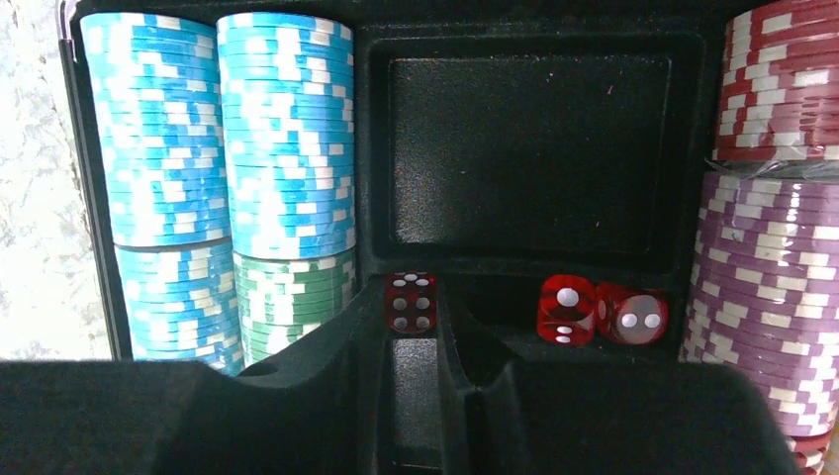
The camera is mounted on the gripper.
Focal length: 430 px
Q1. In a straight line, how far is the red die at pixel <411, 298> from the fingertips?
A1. 0.9 centimeters

